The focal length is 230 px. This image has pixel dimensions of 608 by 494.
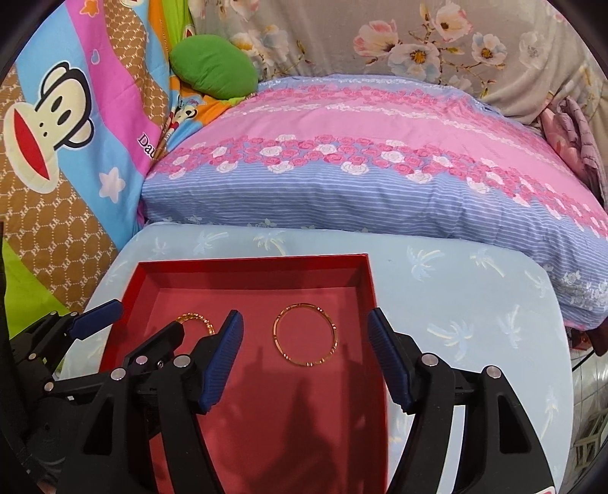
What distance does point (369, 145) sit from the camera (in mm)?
351

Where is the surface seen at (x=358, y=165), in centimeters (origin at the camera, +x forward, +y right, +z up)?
(31.1, 7.6, 12.8)

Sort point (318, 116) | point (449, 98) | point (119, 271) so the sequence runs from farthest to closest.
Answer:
point (449, 98), point (318, 116), point (119, 271)

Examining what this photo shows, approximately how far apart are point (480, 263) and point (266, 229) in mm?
270

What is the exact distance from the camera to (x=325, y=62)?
718mm

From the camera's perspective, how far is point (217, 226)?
31.0 cm

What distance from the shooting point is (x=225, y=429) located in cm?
14.8

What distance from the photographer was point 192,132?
479 mm

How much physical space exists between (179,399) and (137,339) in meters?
0.20

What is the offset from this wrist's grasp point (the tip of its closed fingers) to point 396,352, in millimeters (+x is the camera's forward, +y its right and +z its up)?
(-48, 34, -1)

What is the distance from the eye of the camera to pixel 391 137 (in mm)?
371

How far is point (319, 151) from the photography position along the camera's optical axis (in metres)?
0.34

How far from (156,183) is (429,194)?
438 mm

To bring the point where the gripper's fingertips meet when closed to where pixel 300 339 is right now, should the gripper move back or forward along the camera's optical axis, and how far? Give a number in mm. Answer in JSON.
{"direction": "forward", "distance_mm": 68}

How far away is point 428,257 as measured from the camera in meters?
0.24

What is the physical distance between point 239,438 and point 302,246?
0.684 feet

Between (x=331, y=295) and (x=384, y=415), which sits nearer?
(x=384, y=415)

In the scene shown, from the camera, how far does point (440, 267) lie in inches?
8.95

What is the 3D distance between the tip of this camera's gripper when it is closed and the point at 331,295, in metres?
0.10

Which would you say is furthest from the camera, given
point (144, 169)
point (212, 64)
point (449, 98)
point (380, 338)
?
point (449, 98)

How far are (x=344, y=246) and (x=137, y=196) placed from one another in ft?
1.24

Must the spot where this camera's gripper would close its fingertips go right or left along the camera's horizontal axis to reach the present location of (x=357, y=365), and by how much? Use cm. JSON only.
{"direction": "right", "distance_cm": 4.2}

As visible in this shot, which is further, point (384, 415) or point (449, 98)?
point (449, 98)

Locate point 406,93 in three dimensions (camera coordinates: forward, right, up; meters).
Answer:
(0.607, 0.344, 0.551)

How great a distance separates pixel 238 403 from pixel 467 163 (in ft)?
1.51

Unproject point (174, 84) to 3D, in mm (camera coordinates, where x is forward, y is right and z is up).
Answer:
(475, -383, 503)

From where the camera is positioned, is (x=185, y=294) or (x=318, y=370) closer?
(x=318, y=370)
